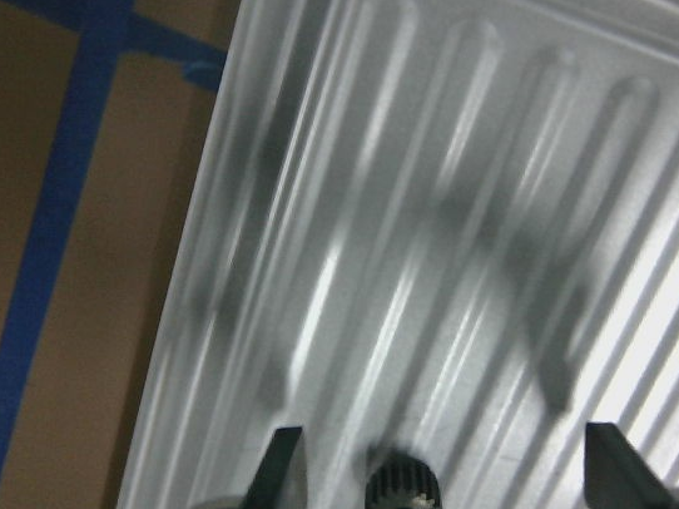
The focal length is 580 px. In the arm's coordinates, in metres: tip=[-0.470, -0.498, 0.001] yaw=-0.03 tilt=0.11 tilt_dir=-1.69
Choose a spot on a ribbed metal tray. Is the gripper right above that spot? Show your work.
Ribbed metal tray: pixel (492, 218)
Spot straight below the gripper: (441, 440)
Gap right in the image ≈ 0.012 m
Gap up in the image ≈ 0.064 m
Image right, in the arm's axes = (cos(yaw), sin(yaw)) = (cos(-0.03), sin(-0.03)) = (1.000, -0.030)
Image up, in the arm's axes = (-sin(yaw), cos(yaw)) = (0.030, 1.000)
Move = gap right × image right + gap up × image up = 0.012 × (1.000, -0.030) + 0.064 × (0.030, 1.000) = (0.014, 0.064) m
New position = tip + move = (-0.470, -0.498) + (0.014, 0.064) = (-0.456, -0.434) m
Length of the move = √(0.014² + 0.064²) = 0.066 m
Lined up (within 0.02 m)? 0.066 ≥ 0.02, so no
